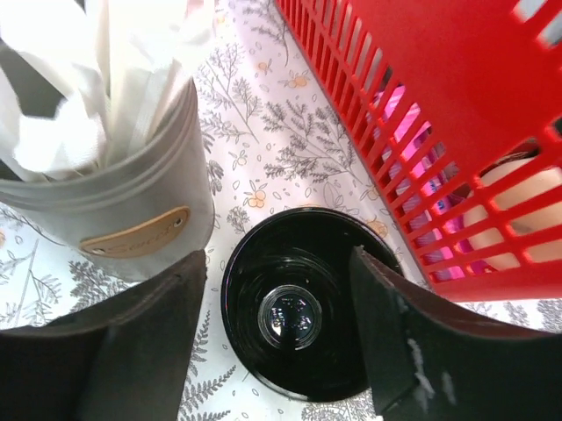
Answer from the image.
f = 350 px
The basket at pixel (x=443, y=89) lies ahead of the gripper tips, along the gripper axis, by 0.094 m.
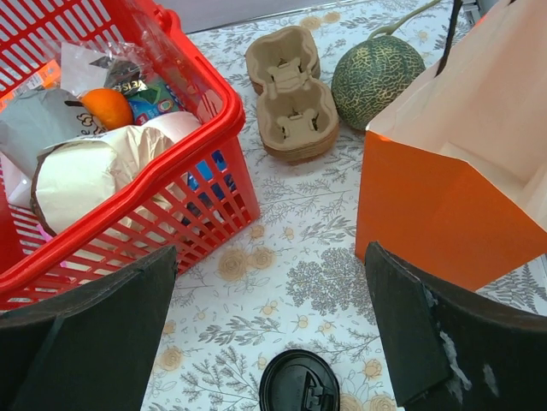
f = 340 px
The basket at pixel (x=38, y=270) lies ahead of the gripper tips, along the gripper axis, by 0.038 m.
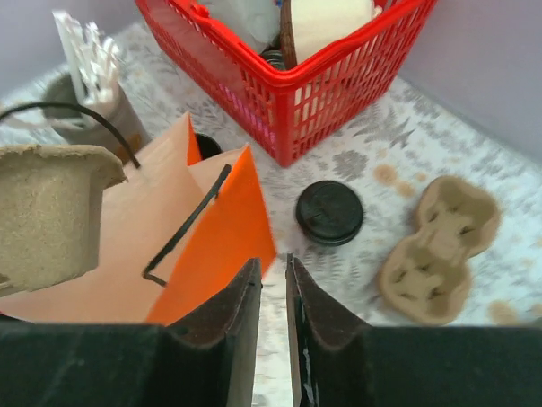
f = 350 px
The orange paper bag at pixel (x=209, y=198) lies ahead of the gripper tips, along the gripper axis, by 0.093 m.
